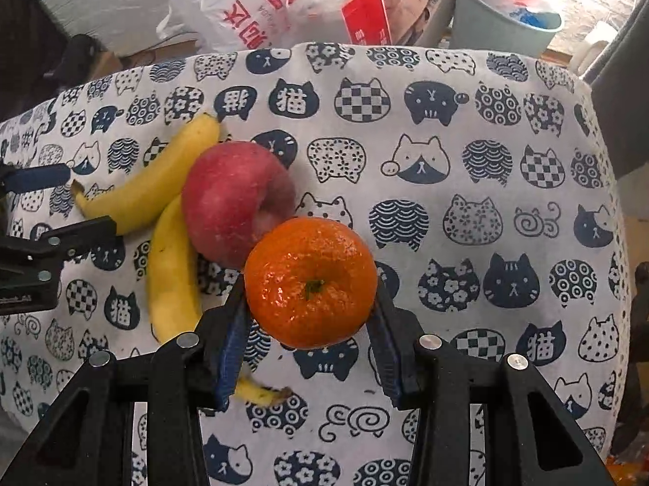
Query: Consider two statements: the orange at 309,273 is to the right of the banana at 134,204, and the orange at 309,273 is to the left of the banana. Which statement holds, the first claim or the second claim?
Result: the first claim
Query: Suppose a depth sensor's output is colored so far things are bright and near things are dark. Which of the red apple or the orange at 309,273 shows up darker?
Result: the orange
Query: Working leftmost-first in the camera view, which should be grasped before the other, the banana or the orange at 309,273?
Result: the banana
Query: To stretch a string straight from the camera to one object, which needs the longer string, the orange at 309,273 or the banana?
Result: the banana
